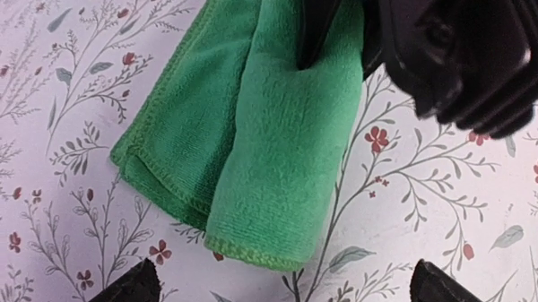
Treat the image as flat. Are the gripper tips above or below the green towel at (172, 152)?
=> below
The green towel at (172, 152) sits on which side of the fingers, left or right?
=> left
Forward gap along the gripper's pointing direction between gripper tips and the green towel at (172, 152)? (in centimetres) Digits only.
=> 8.2
